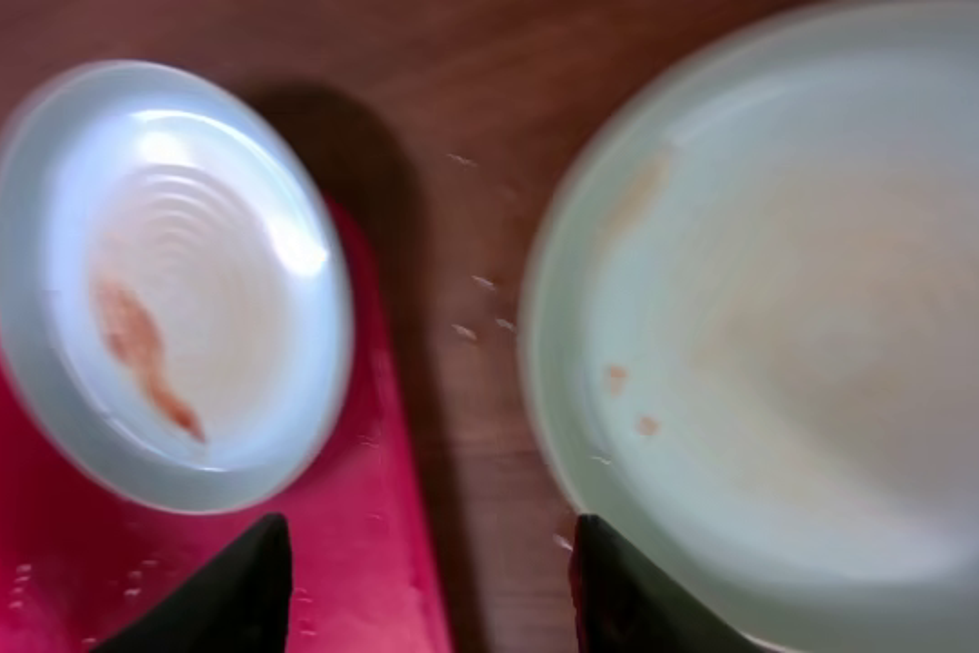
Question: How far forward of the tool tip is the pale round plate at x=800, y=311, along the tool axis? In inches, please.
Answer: 4.0 inches

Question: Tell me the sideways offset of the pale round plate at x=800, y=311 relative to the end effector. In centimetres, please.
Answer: Right by 11.8 centimetres

